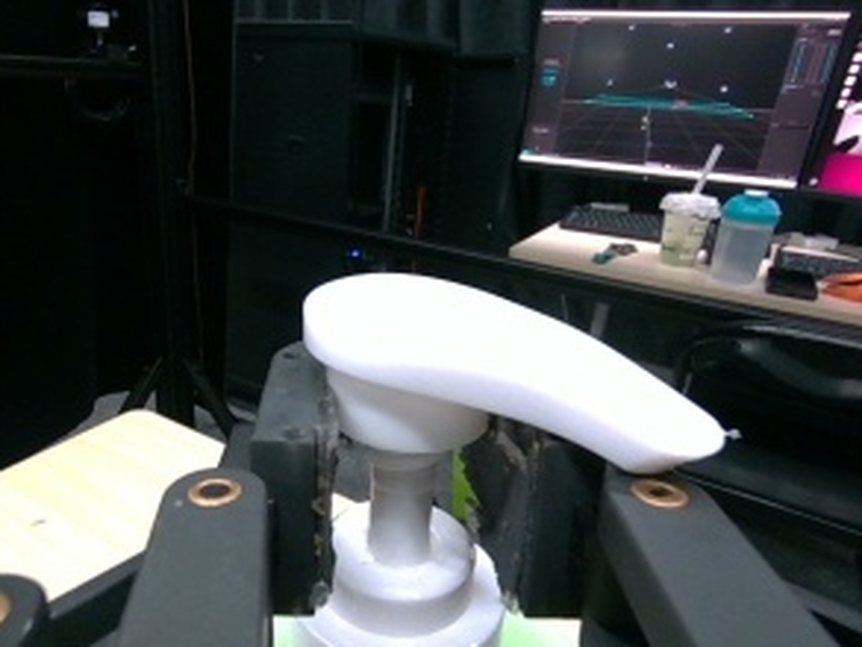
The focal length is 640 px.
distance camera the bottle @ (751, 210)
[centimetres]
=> Depth: 110.1 centimetres.
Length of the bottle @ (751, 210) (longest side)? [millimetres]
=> About 159 millimetres, I think.
